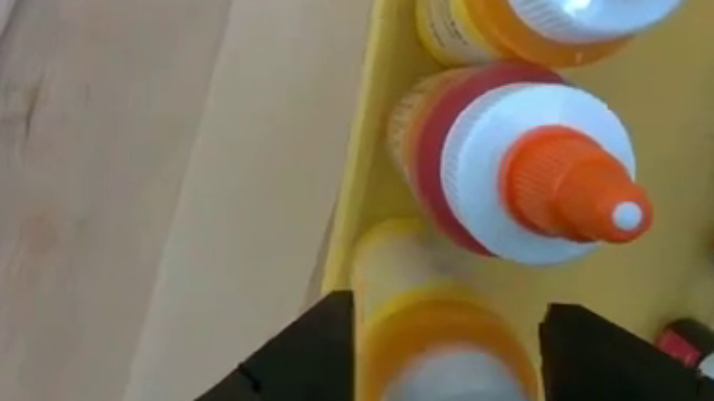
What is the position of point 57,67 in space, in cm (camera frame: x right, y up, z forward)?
(-8.2, 3.7, 17.6)

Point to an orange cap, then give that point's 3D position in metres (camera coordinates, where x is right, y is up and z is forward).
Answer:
[532,175], at (0.024, 0.003, 0.082)

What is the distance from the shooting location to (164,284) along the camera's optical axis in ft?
0.617

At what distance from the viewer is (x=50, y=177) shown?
182 millimetres

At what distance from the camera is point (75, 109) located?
179 mm

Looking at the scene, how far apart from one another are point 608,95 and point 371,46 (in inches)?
2.87

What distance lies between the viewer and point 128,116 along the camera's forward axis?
0.588 feet

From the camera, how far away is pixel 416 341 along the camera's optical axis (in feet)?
0.347

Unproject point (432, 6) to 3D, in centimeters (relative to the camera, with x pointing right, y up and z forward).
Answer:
(1.7, 4.2, 13.4)

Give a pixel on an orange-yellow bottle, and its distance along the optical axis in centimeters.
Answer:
(424, 352), 10.2 centimeters

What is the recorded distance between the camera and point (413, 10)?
175mm

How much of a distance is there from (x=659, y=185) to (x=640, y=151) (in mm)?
13

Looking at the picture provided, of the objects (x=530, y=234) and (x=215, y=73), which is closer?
(x=530, y=234)

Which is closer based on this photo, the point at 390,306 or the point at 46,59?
the point at 390,306

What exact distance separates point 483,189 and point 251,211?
107 mm

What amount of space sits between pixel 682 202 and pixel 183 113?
15.5cm

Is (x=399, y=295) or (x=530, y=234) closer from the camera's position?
(x=530, y=234)

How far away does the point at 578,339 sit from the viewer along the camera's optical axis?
8.5 centimetres

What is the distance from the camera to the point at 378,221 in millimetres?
183
